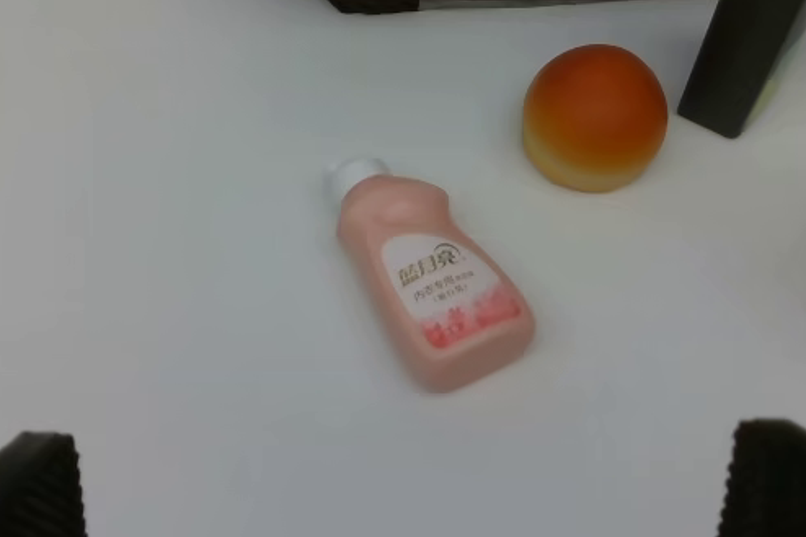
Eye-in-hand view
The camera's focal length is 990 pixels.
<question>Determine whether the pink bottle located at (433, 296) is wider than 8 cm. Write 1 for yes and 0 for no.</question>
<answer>0</answer>
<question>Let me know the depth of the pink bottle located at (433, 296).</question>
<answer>The camera is 40.7 cm from the pink bottle located at (433, 296).</answer>
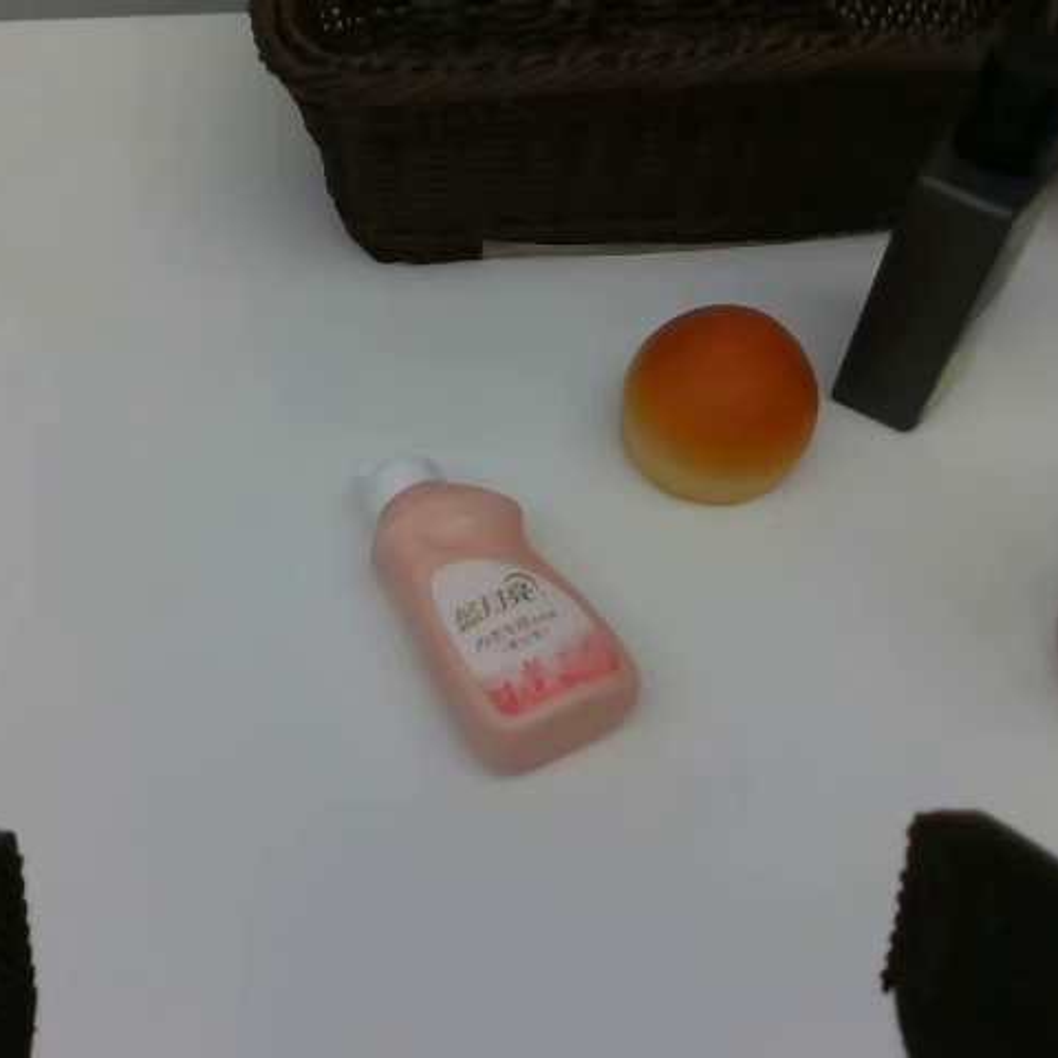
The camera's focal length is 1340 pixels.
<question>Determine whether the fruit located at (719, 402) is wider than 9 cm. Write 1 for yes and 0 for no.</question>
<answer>0</answer>
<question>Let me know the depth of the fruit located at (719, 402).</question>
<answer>The camera is 44.8 cm from the fruit located at (719, 402).</answer>
